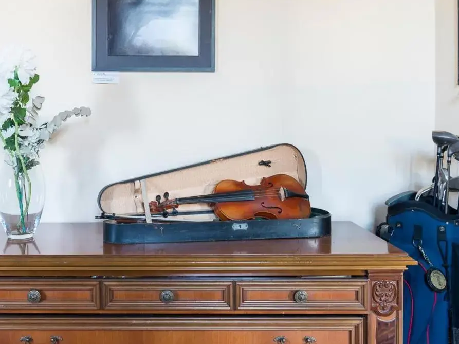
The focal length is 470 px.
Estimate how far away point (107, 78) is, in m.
2.17
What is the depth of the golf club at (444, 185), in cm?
191.1
